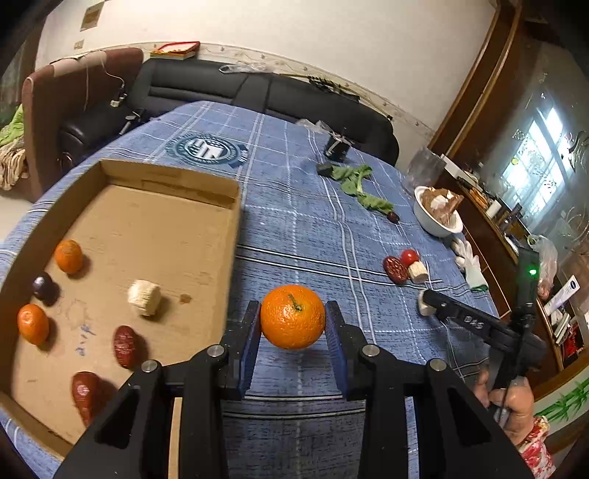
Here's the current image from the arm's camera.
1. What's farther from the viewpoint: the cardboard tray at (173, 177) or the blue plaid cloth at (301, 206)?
The blue plaid cloth
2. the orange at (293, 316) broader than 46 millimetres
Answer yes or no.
No
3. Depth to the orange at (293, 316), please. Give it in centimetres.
10.4 centimetres
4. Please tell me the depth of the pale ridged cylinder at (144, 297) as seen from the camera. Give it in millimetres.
137 millimetres
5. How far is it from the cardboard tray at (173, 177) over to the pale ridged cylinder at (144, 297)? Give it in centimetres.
16.3 centimetres
